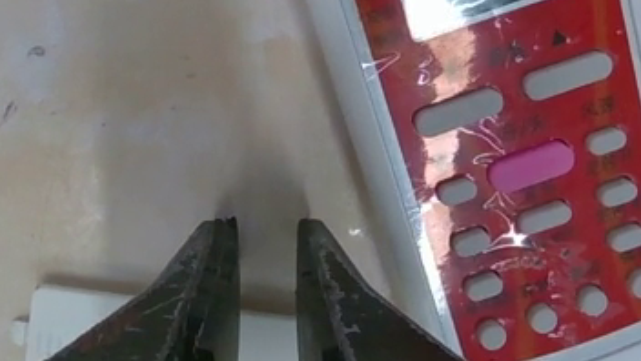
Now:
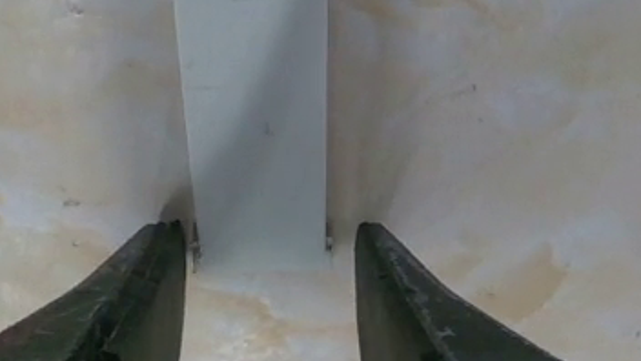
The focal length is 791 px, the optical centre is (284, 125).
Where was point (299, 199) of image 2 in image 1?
out of view
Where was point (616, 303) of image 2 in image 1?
out of view
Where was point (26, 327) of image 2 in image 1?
on the gripper
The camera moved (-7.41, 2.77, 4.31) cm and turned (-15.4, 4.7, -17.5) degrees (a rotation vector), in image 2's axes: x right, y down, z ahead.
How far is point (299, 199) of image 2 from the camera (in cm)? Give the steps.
Same point in image 1: out of view, so can't triangulate
Depth by eye ≈ 14.8 cm
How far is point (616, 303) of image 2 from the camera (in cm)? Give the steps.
Same point in image 1: out of view, so can't triangulate
Depth by eye ≈ 16.5 cm
